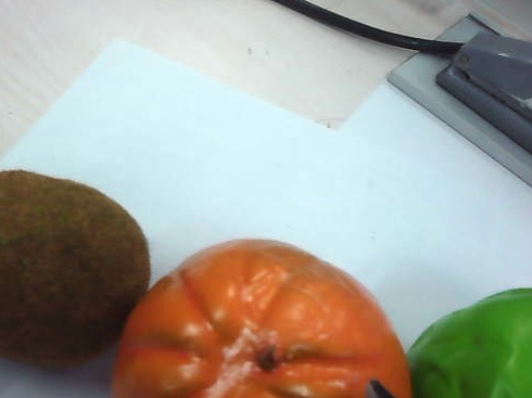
Input: If each object's y is its pixel distance from the top edge of the image, which is farther from zero, the kiwi or the stapler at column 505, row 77?
a. the kiwi b. the stapler
Output: a
Input: In an image editor, if I drag the gripper horizontally until it overlaps the kiwi, which direction, left or right, do I drag?
a. left b. right
Output: a
Input: Assuming the stapler and the kiwi were identical in real size, which would cover fewer pixels, the kiwi or the stapler?
a. the kiwi b. the stapler
Output: b
Input: Is the x-value of the stapler larger than that of the kiwi in the image?
a. yes b. no
Output: a
Input: In normalised coordinates running from -1 at the left edge to +1 at the right edge, is the stapler's horizontal coordinate positive or negative?
a. negative b. positive
Output: b
Input: In a depth map from this camera where larger values mean farther, would the kiwi have a smaller value than the stapler?
a. no b. yes
Output: b
